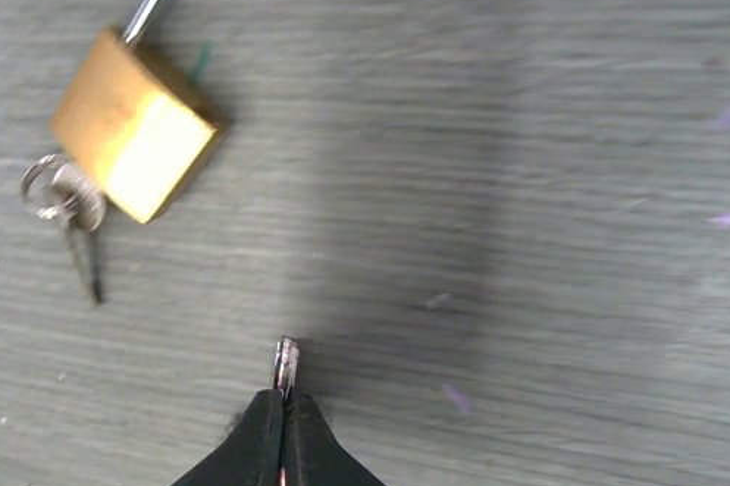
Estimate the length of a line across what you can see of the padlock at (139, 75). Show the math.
Real size ≈ 3.0 cm
Opposite edges: (98, 37), (213, 144)
Apparent size = √((213 - 98)² + (144 - 37)²) = 157 px
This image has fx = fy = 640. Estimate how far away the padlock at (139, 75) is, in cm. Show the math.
Depth = focal length · real size / apparent size = 640 · 3.0 / 157 = 12.2 cm
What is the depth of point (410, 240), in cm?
12.7
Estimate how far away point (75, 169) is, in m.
0.140
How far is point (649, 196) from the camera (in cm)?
11.0
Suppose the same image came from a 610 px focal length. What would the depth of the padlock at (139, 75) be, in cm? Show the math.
Depth = focal length · real size / apparent size = 610 · 3.0 / 157 = 11.7 cm
